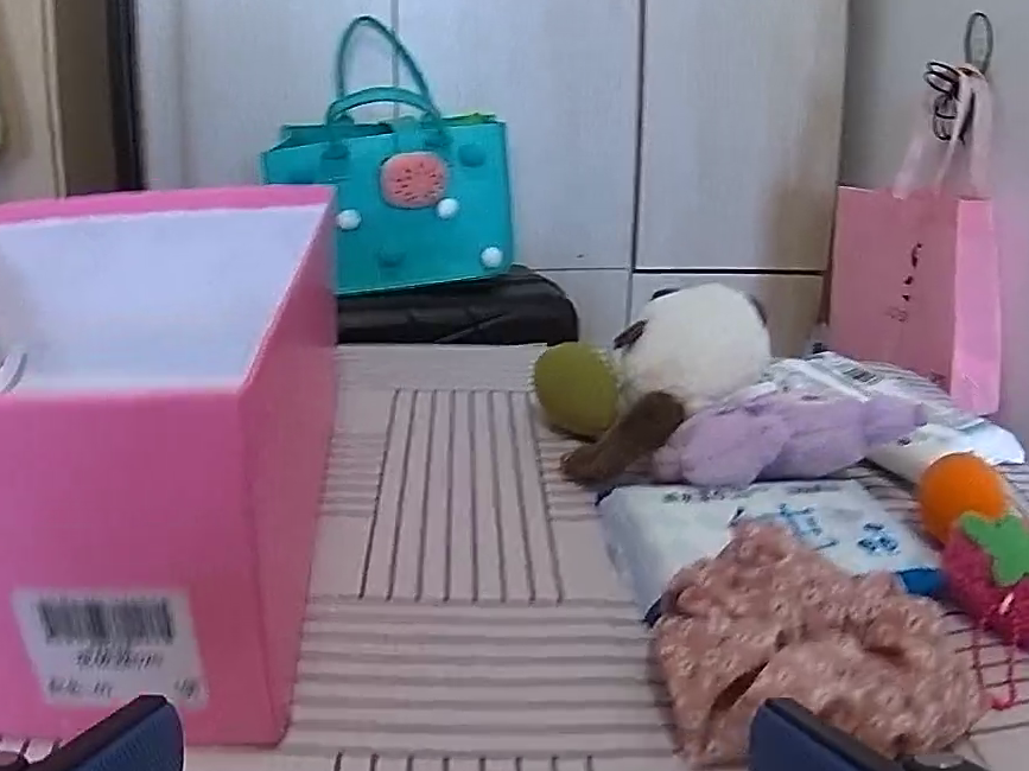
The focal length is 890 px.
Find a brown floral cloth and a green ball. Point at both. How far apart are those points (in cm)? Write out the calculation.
Brown floral cloth: at (764, 620), depth ≈ 25.6 cm
Green ball: at (573, 380), depth ≈ 42.6 cm
Difference in the image plane ≈ 10.1 cm
Depth difference = 42.6 − 25.6 = 17.0 cm
Straight-line distance = √(difference in the image plane² + depth difference²) = √(10.1² + 17.0²) = 19.8 cm
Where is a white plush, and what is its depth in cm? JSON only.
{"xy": [699, 348], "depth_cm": 39.9}
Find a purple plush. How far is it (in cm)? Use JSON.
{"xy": [772, 433], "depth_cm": 35.5}
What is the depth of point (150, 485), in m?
0.200
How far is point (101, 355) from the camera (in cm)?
46.6
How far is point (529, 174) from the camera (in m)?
1.217
